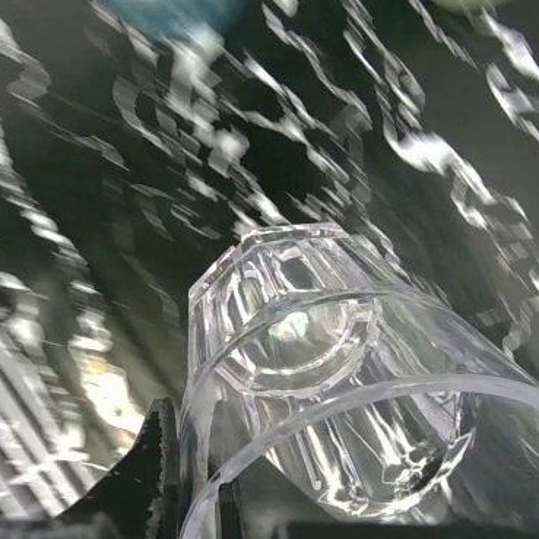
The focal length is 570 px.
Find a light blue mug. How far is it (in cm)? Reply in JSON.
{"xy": [162, 19], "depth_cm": 29.6}
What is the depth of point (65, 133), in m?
0.313
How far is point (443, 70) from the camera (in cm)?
28.7
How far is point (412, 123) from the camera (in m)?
0.293
